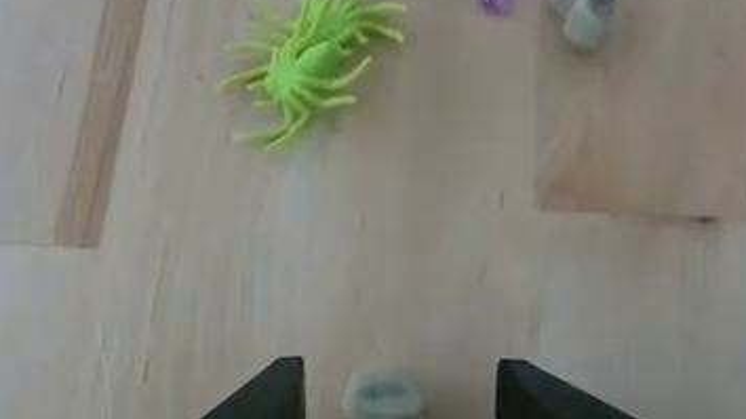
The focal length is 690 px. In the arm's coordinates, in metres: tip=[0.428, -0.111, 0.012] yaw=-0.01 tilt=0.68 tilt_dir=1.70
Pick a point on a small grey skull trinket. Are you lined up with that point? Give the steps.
Small grey skull trinket: pixel (388, 417)
Spot straight below the gripper: (406, 400)
Offset right in the image ≈ -0.003 m
Offset up in the image ≈ -0.003 m
Image right, in the arm's axes = (cos(yaw), sin(yaw)) = (cos(-0.01), sin(-0.01)) = (1.000, -0.010)
Image up, in the arm's axes = (-sin(yaw), cos(yaw)) = (0.010, 1.000)
Move = offset right × image right + offset up × image up = -0.003 × (1.000, -0.010) + (-0.003) × (0.010, 1.000) = (-0.003, -0.003) m
Goal = tip + move = (0.428, -0.111) + (-0.003, -0.003) = (0.425, -0.114) m
Length of the move = √((-0.003)² + (-0.003)²) = 0.004 m
Lined up (within 0.02 m)? 0.004 < 0.02, so yes
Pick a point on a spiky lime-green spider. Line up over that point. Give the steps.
Spiky lime-green spider: pixel (310, 66)
Spot straight below the gripper: (406, 400)
Offset right in the image ≈ -0.017 m
Offset up in the image ≈ 0.067 m
Image right, in the arm's axes = (cos(yaw), sin(yaw)) = (cos(-0.01), sin(-0.01)) = (1.000, -0.010)
Image up, in the arm's axes = (-sin(yaw), cos(yaw)) = (0.010, 1.000)
Move = offset right × image right + offset up × image up = -0.017 × (1.000, -0.010) + 0.067 × (0.010, 1.000) = (-0.016, 0.067) m
Goal = tip + move = (0.428, -0.111) + (-0.016, 0.067) = (0.412, -0.044) m
Length of the move = √((-0.016)² + 0.067²) = 0.069 m
Lined up already (within 0.02 m)? 0.069 ≥ 0.02, so no
